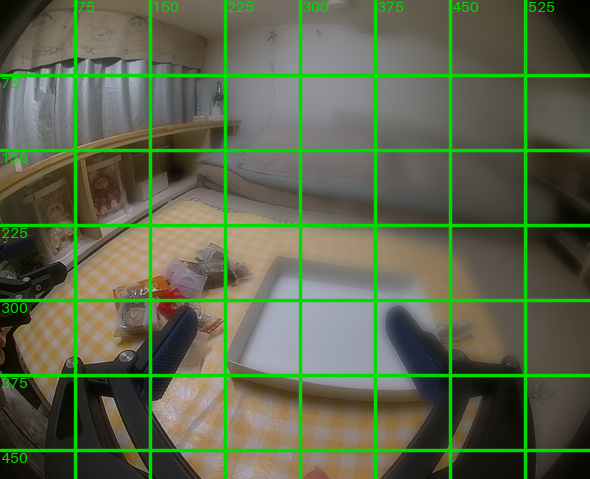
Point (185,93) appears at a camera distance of 105 centimetres.
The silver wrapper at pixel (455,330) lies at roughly 31 centimetres from the camera.
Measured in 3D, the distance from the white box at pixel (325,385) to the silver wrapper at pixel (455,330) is 28 centimetres.
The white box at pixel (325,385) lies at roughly 22 centimetres from the camera.
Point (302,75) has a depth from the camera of 97 centimetres.
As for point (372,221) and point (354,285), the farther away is point (372,221).
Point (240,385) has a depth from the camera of 25 centimetres.
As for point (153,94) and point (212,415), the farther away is point (153,94).
